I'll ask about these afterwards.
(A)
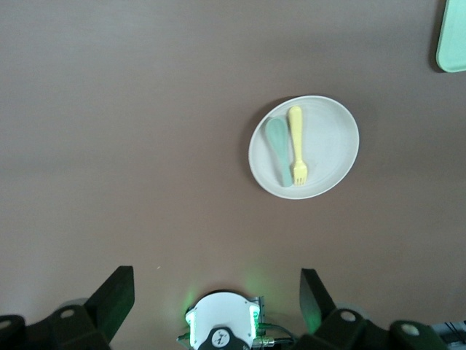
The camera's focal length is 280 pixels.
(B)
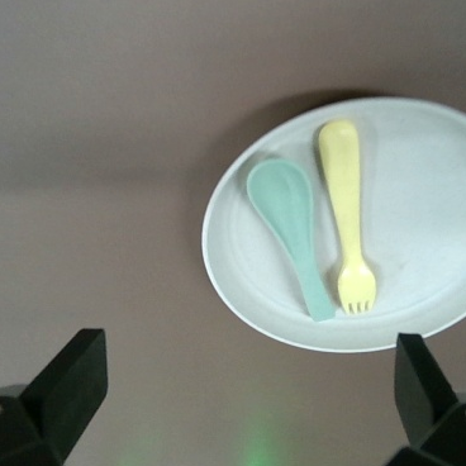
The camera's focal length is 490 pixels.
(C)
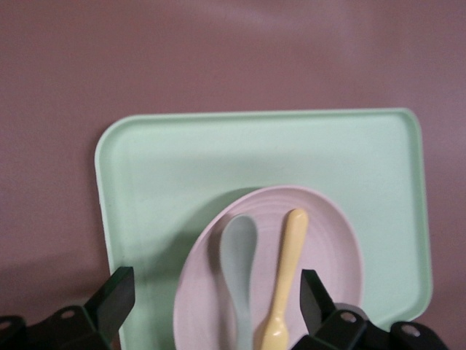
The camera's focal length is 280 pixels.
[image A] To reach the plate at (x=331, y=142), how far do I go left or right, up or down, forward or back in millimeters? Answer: right by 188 millimeters / up by 96 millimeters / forward by 369 millimeters
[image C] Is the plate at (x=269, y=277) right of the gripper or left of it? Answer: right
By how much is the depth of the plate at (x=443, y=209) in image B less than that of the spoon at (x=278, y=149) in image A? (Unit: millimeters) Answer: 192 millimeters
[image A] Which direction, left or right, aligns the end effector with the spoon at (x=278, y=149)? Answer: right
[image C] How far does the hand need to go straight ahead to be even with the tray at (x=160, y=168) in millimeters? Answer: around 65 millimeters
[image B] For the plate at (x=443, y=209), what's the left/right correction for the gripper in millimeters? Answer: right by 114 millimeters
